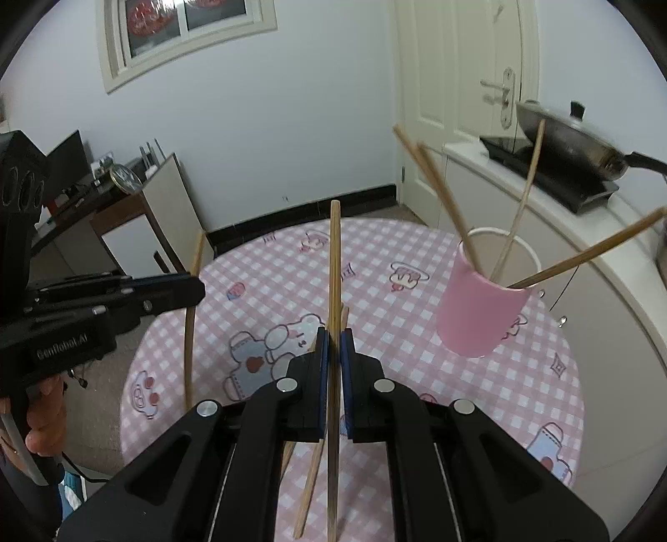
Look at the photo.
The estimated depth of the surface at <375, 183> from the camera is 1.72 metres.
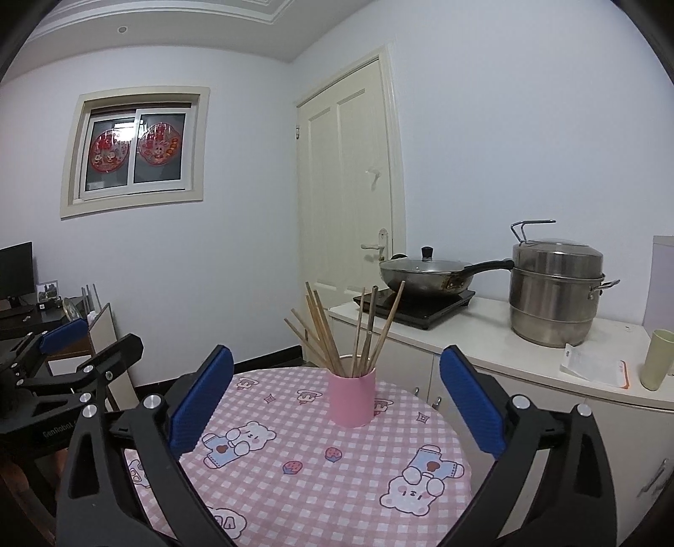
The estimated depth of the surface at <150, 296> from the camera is 1.33 metres.
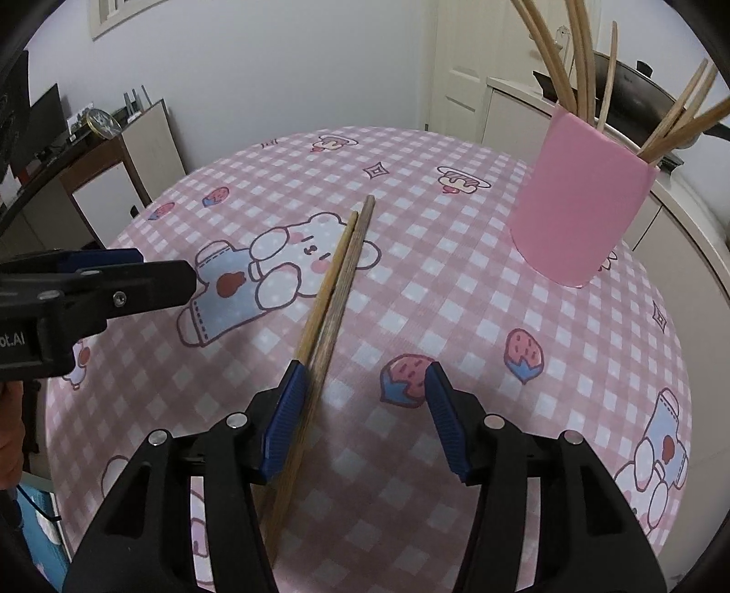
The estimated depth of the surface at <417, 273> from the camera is 0.17 metres.
